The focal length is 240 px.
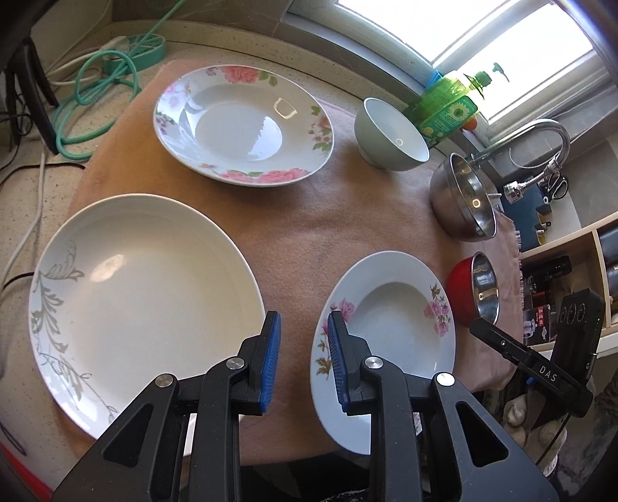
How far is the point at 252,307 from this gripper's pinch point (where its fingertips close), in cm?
3.7

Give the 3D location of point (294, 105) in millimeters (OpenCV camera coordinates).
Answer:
(-12, -168, 227)

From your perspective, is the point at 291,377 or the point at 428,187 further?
the point at 428,187

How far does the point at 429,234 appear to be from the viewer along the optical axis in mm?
294

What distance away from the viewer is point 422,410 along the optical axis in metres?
0.060

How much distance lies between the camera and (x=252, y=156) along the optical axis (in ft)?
0.666

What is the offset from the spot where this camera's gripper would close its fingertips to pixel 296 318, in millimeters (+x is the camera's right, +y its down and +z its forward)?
(-6, 14, 52)

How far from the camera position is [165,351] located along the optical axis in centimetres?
13.2

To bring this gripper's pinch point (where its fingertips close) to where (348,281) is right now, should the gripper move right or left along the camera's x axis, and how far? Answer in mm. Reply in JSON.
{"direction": "right", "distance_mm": 34}

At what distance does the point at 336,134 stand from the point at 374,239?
0.142 metres

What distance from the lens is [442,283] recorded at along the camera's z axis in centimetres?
28.1

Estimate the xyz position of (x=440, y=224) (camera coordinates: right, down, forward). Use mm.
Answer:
(201, -48, 310)

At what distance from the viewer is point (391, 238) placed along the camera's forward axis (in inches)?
10.06

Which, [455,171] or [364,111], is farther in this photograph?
[455,171]

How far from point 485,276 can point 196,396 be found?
1.228 ft

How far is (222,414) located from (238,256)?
0.106 m

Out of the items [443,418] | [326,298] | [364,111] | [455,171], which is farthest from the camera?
[455,171]

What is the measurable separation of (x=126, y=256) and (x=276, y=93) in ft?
0.738

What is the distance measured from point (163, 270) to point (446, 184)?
12.97 inches

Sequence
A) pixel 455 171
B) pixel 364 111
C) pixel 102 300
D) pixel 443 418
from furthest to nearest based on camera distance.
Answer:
pixel 455 171 > pixel 364 111 > pixel 102 300 > pixel 443 418

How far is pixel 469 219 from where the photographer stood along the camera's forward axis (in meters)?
0.252

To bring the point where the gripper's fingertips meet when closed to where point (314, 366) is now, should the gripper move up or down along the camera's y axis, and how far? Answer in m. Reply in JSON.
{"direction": "down", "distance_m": 0.041}

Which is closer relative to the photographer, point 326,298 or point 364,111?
point 326,298

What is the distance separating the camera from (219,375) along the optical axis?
0.221 feet

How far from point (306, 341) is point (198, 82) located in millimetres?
268

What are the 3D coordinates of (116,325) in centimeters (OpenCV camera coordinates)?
(-13.0, 4.8, 12.0)

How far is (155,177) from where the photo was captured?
15.9cm
